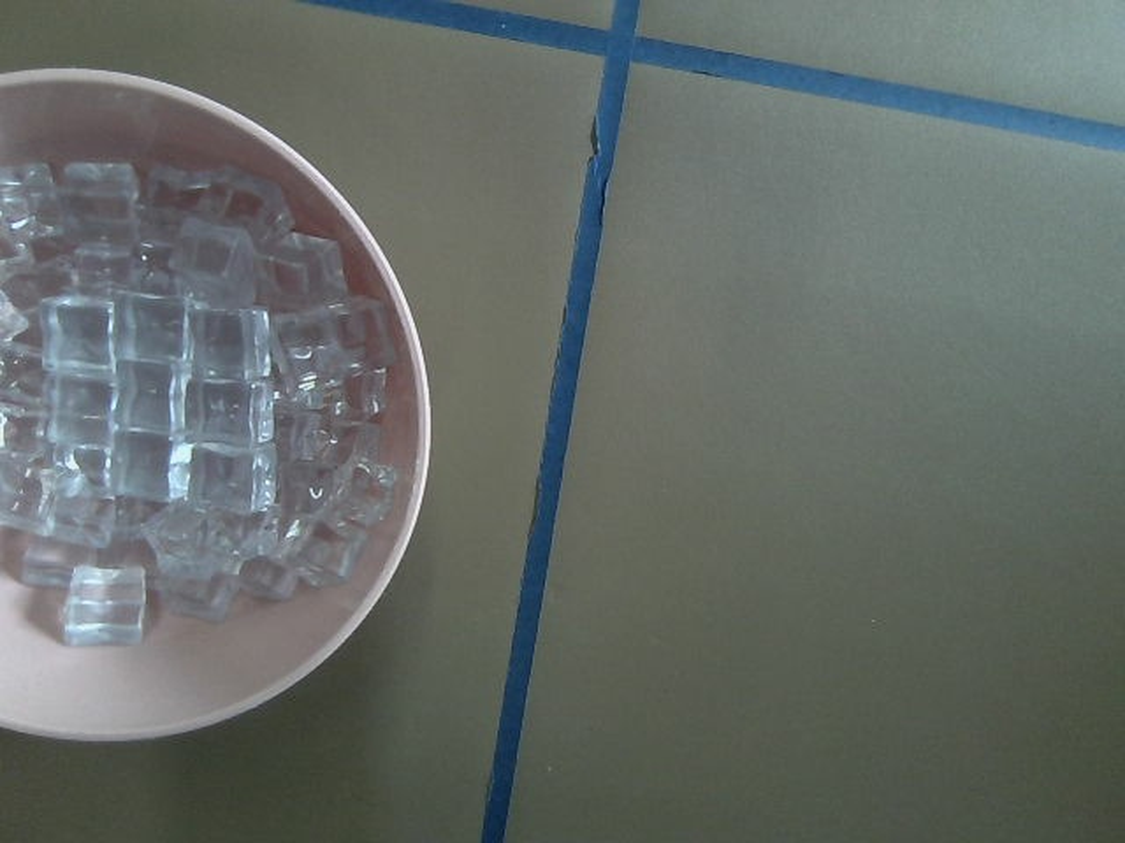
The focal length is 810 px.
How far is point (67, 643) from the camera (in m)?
0.29
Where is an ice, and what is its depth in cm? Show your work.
Pixel: (102, 613)
Edges: (104, 568), (104, 643)
Span in the image = 643 - 568 = 75 px
Physical span ≈ 2.7 cm
Depth = focal length × physical span / span in the image = 810 × 2.7 / 75 = 29.2 cm
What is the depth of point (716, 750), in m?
0.36
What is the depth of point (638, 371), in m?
0.34
